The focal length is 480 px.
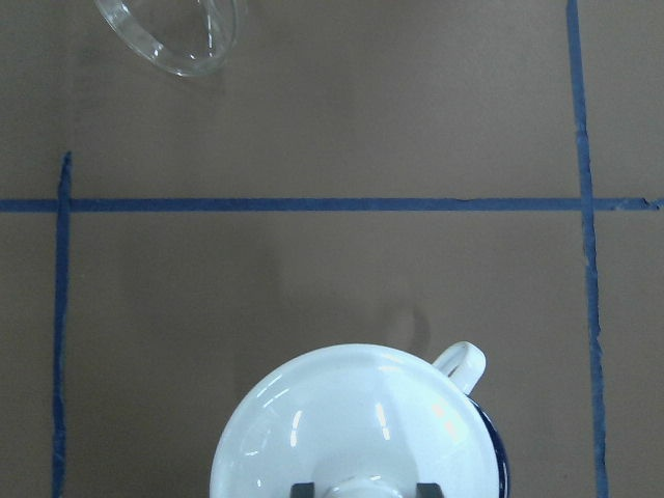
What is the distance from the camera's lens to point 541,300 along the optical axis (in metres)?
0.370

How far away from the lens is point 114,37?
37.3 cm

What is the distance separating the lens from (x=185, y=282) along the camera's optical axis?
1.184 feet

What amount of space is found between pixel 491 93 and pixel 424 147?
0.229ft

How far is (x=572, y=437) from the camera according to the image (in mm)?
363

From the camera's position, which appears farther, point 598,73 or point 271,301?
point 598,73

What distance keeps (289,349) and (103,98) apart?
240 millimetres

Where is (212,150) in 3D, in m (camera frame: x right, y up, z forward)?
(-0.092, 0.077, 0.370)

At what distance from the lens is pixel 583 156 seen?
1.247ft

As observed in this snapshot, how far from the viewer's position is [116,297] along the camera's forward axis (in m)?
0.358

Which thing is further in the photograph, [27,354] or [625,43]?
[625,43]

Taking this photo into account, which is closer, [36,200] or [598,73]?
[36,200]

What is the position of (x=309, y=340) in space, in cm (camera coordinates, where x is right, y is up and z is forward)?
(-1.7, -6.7, 36.2)

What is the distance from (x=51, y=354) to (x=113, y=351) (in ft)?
0.148

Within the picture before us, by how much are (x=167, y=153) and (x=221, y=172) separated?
4.4 centimetres

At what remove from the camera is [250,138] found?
14.63 inches

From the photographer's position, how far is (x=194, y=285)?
1.184 feet

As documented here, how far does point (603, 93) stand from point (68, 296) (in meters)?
0.444

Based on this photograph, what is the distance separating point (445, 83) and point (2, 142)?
34.4cm

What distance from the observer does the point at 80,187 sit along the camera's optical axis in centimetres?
36.3

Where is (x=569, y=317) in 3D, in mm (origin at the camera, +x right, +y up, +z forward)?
(182, -51, 370)
